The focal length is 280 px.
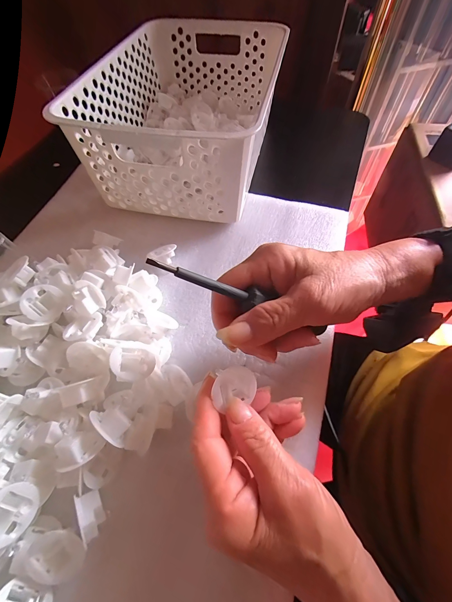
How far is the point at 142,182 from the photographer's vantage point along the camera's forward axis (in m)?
0.298

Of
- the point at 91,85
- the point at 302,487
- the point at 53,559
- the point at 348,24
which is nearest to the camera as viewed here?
the point at 302,487

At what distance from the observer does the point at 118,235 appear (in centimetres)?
35.1

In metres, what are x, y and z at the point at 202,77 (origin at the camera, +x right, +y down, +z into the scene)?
(-0.038, -0.368, 0.461)

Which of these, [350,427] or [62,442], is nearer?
[62,442]

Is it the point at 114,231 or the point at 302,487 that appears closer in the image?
the point at 302,487

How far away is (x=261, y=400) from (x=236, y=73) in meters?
0.498

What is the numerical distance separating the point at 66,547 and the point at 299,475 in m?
0.155

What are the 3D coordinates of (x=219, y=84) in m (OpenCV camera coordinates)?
(-0.011, -0.358, 0.464)

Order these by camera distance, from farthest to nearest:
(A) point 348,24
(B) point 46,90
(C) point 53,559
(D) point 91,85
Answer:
(A) point 348,24, (B) point 46,90, (D) point 91,85, (C) point 53,559

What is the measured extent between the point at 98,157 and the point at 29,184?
265 millimetres

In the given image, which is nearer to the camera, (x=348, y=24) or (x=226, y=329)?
(x=226, y=329)

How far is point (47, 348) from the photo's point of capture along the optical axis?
239 millimetres

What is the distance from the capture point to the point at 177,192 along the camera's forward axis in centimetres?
30.0

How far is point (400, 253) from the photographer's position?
19.5 cm

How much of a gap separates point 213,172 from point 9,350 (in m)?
0.235

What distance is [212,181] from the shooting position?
0.919ft

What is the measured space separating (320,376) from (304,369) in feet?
0.048

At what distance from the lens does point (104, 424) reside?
7.43 inches

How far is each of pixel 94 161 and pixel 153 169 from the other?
0.217 feet

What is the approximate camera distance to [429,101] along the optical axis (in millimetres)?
645

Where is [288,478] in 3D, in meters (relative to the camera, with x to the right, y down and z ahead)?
(0.033, 0.094, 0.148)

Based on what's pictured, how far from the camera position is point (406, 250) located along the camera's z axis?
198mm
